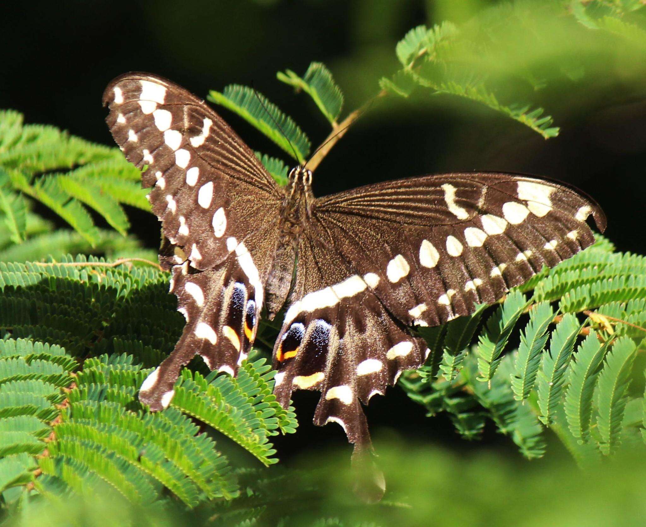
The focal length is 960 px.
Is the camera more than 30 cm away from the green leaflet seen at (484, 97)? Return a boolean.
false

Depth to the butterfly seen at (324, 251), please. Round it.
The photo places the butterfly seen at (324, 251) at a depth of 19 cm.

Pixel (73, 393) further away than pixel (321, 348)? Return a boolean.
false

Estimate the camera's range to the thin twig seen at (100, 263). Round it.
In this image, the depth of the thin twig seen at (100, 263) is roughly 18 cm.

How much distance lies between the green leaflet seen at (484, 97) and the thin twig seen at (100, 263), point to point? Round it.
The distance of the green leaflet seen at (484, 97) from the thin twig seen at (100, 263) is about 8 cm.

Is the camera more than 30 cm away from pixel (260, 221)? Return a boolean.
false

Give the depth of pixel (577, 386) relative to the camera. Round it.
The distance from the camera to pixel (577, 386) is 15 cm.

